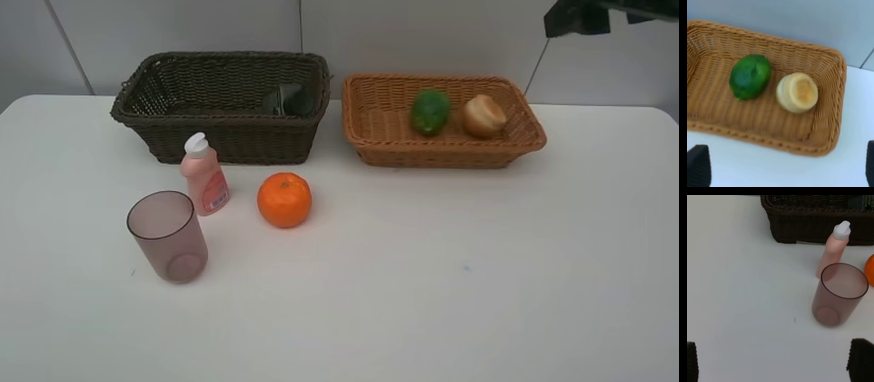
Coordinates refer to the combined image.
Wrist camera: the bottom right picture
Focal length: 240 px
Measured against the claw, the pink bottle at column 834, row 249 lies right.
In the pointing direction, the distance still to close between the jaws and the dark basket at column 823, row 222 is 37.6 cm.
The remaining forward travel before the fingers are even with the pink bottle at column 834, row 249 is 30.2 cm.
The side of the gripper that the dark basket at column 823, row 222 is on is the right.
